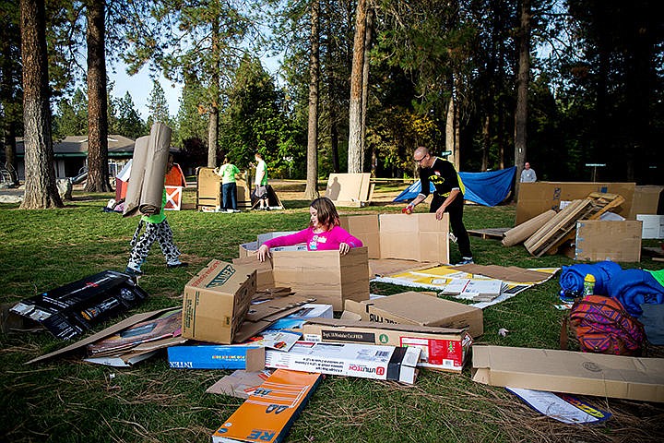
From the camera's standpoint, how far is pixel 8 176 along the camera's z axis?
27.4 metres

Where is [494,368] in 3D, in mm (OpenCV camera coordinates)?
(958, 866, 2668)

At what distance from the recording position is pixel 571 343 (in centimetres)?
346

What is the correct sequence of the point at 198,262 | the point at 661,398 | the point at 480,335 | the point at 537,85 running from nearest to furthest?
the point at 661,398 < the point at 480,335 < the point at 198,262 < the point at 537,85

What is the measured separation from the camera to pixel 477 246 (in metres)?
8.03

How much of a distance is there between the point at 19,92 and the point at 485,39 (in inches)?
1018

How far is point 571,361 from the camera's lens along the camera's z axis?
8.87 feet

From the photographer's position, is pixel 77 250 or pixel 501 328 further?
pixel 77 250

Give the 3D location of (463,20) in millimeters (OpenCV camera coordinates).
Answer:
(5571, -8503, 19219)

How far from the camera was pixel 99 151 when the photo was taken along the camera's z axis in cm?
1856

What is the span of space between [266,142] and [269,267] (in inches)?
1177

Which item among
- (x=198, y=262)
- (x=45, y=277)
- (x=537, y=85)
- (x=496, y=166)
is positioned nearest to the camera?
(x=45, y=277)

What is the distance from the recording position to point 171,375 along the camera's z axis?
290cm

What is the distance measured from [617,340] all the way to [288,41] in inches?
684

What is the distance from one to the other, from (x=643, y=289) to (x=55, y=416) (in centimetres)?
450

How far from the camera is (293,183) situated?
34469mm

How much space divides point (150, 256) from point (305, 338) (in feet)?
15.1

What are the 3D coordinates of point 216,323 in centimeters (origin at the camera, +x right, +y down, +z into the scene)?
(-74, 65, 290)

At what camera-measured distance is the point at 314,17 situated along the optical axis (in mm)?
17906

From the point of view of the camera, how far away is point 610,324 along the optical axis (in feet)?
9.71

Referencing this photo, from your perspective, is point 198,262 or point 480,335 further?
point 198,262

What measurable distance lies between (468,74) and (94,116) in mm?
15191

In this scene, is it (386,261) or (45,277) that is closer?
(45,277)
